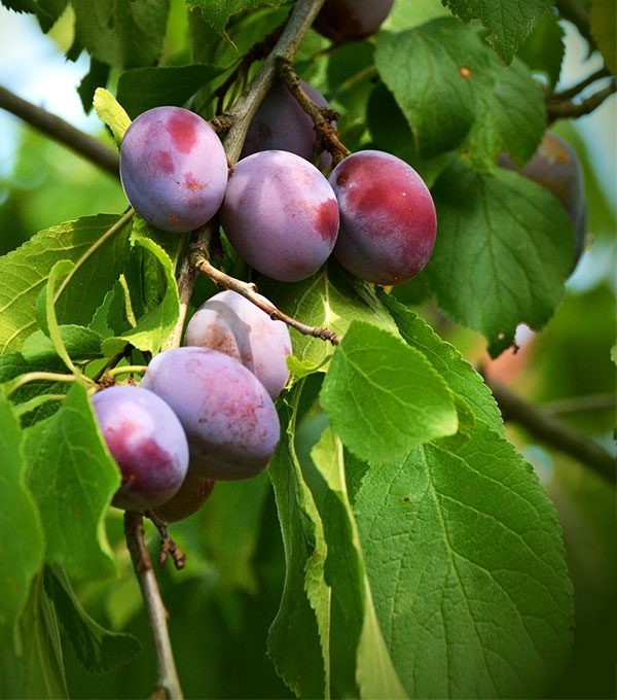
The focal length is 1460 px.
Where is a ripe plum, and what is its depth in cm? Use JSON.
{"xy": [217, 411], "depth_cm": 41.2}
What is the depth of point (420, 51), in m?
0.61
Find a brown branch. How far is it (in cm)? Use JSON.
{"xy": [151, 606], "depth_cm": 39.8}
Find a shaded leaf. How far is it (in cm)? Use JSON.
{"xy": [73, 486], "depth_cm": 39.2}
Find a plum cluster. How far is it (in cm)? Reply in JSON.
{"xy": [281, 197], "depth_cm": 46.8}
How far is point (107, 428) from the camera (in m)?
0.40
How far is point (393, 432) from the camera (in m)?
0.42
